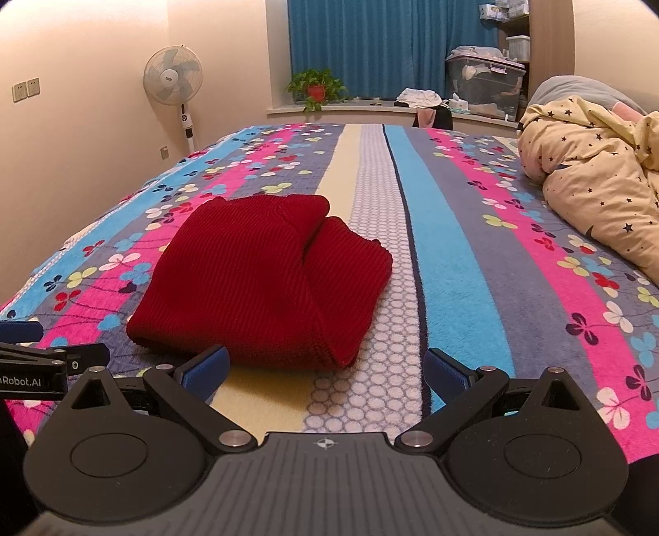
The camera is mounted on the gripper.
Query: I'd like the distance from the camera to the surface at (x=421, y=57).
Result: 2.08 m
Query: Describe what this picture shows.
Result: A black gripper faces a folded dark red knit item on a bed with a colorful striped and floral cover, with a bunched-up star-patterned quilt to the right and a standing fan, a potted plant, blue curtains and storage bins in the background.
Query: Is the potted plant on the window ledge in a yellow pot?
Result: No, the pot is red.
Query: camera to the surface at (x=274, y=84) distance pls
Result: 1.97 m
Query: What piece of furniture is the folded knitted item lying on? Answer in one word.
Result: Bed
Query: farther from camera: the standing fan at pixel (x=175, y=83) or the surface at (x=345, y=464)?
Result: The standing fan at pixel (x=175, y=83)
